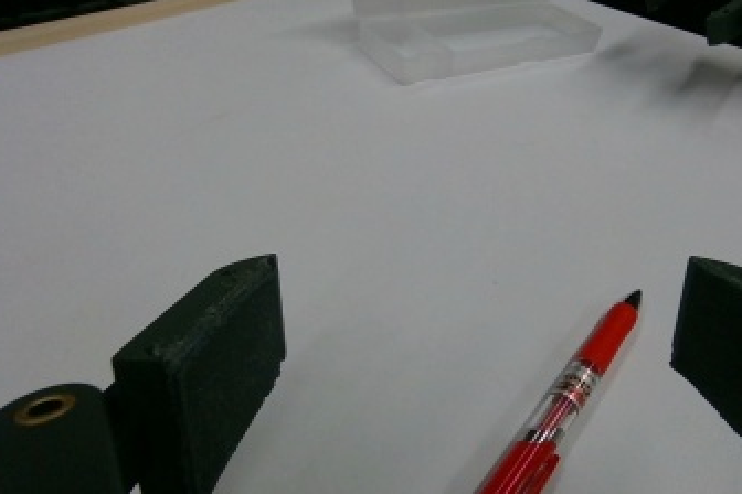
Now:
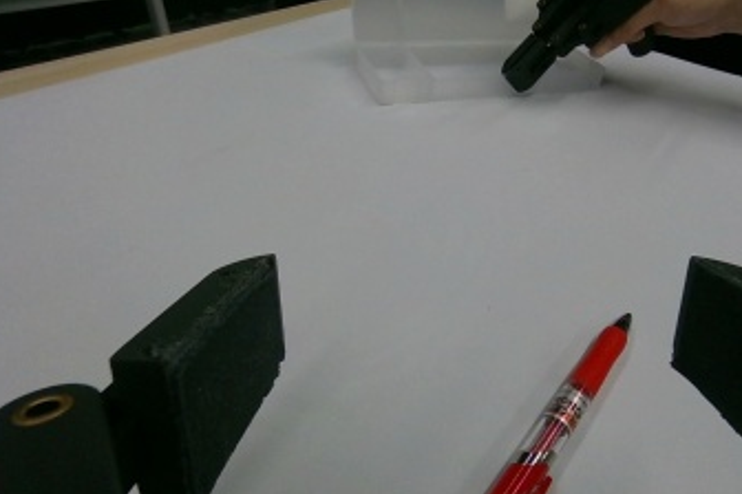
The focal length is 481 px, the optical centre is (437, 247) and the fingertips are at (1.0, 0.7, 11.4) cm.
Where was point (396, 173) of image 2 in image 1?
[404, 150]
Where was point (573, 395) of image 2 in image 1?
[582, 371]
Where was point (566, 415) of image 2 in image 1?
[575, 393]
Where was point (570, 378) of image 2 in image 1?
[579, 354]
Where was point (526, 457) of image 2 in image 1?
[533, 435]
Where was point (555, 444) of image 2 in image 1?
[563, 421]
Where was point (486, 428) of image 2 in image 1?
[492, 406]
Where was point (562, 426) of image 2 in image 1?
[570, 404]
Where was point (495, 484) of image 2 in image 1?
[501, 462]
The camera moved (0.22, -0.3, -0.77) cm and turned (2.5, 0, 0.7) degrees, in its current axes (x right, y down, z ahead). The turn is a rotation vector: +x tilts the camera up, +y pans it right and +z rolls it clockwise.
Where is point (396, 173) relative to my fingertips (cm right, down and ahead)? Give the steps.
Match in image 1: (404, 150)
Lens distortion: small
With the camera's turn undone = (404, 150) rotated by (-2.5, 0, -0.7) degrees = (403, 172)
Shift in x = 403 - 396 = 7 px, too small to triangulate
Estimated depth ≈ 30.4 cm
Right of the camera = (x - centre x) × depth / focal length = (396 - 437) × 30.4 / 481 = -2.6 cm
Down from the camera = (y - centre y) × depth / focal length = (173 - 247) × 30.4 / 481 = -4.7 cm
From the fingertips = (right, down, depth) - fingertips = (-2.6, -4.7, 30.4) - (1.0, 0.7, 11.4) = (-3.6, -5.4, 19.0) cm
If I closed now, would that point be between the fingertips? no
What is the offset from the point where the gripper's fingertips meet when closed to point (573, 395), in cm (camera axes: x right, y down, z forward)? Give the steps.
Match in image 1: (582, 371)
Lens distortion: small
With the camera's turn undone = (582, 371) rotated by (-2.5, 0, -0.7) degrees = (585, 392)
Shift in x = 585 - 573 = 12 px
Pixels from centre = 585 - 437 = 148 px
Depth = (focal length × move right - pixels from centre × move ahead) / shift = (481 × 0.22 - 148 × (-0.77)) / 12 = (105.82 - (-113.96)) / 12 = 219.78 / 12 = 18.3 cm
Right of the camera = (x - centre x) × depth / focal length = (573 - 437) × 18.3 / 481 = 5.2 cm
Down from the camera = (y - centre y) × depth / focal length = (395 - 247) × 18.3 / 481 = 5.6 cm
From the fingertips = (right, down, depth) - fingertips = (5.2, 5.6, 18.3) - (1.0, 0.7, 11.4) = (4.2, 4.9, 6.9) cm
If I closed now, would that point be between the fingertips? no
